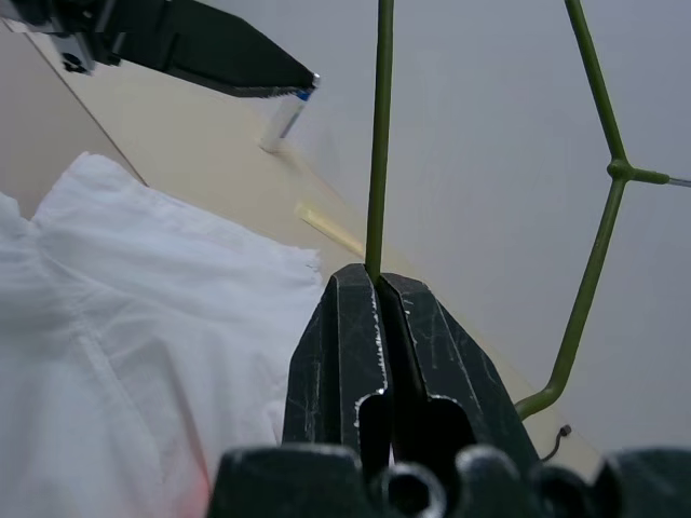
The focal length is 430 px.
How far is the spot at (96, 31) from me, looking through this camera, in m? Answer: 0.142
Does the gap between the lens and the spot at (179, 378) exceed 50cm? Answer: no
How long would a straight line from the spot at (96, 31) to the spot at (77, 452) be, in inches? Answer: 6.7
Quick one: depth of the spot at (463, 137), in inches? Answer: 24.7
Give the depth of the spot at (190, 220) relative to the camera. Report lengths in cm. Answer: 38.5
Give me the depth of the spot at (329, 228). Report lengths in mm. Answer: 601
